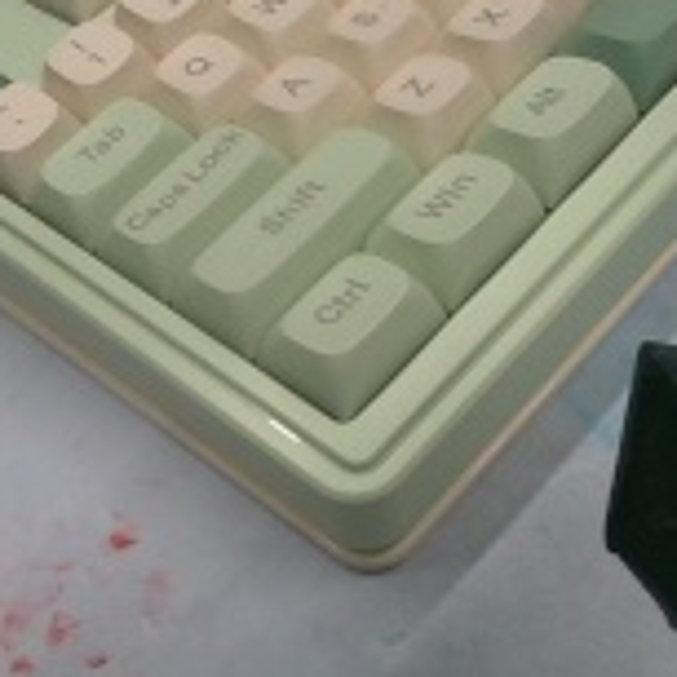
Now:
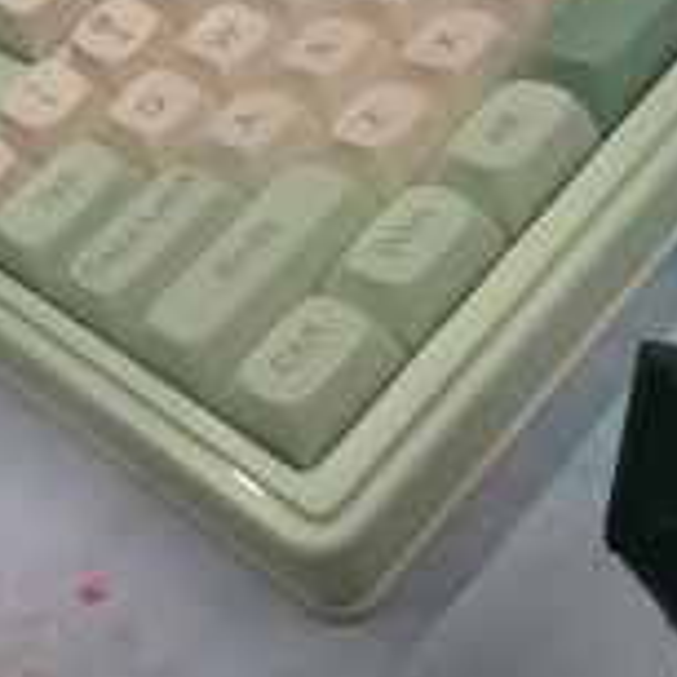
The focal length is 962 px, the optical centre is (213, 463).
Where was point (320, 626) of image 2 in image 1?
[348, 576]
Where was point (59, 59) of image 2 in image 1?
[106, 19]
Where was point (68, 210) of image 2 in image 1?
[113, 164]
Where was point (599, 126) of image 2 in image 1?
[637, 104]
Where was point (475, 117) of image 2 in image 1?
[517, 89]
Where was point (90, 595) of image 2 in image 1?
[121, 542]
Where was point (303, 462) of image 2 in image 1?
[342, 413]
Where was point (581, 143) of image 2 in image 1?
[620, 119]
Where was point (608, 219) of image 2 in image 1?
[643, 193]
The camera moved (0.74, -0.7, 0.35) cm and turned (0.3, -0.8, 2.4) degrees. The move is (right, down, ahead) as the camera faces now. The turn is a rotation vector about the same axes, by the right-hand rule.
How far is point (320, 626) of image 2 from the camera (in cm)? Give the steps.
Match in image 1: (348, 576)
Lens distortion: small
With the camera's turn undone = (348, 576) rotated by (-0.3, 0.8, -2.4) degrees = (367, 575)
Parallax in y = 575 − 626 = -51 px
Pixels from centre = 575 − 463 = 112 px
Depth = (focal length × move down − pixels from centre × move ahead) / parallax = (962 × (-0.7) − 112 × 0.35) / (-51) = (-673.4 − 39.2) / (-51) = -712.6 / (-51) = 14.0 cm
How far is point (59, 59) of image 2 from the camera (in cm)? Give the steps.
Match in image 1: (106, 19)
Lens distortion: small
With the camera's turn undone = (106, 19) rotated by (-0.3, 0.8, -2.4) degrees = (102, 30)
Parallax in x = 102 − 59 = 43 px
Pixels from centre = 102 − 213 = -111 px
Depth = (focal length × move right − pixels from centre × move ahead) / parallax = (962 × 0.74 − (-111) × 0.35) / 43 = (711.88 − (-38.85)) / 43 = 750.73 / 43 = 17.5 cm
